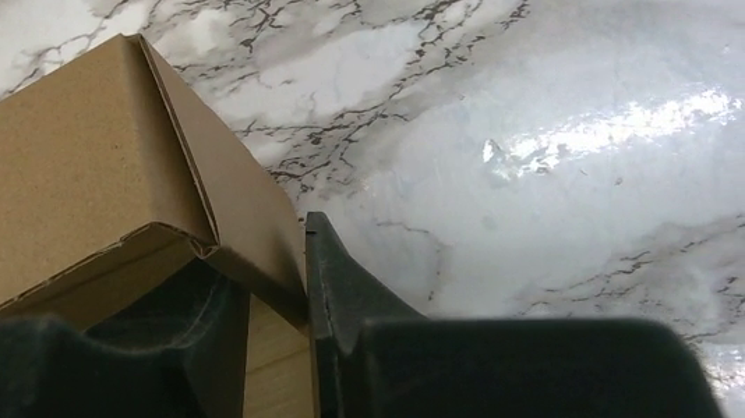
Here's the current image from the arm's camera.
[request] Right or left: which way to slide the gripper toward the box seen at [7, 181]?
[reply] left
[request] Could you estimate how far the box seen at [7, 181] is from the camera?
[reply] 0.104m
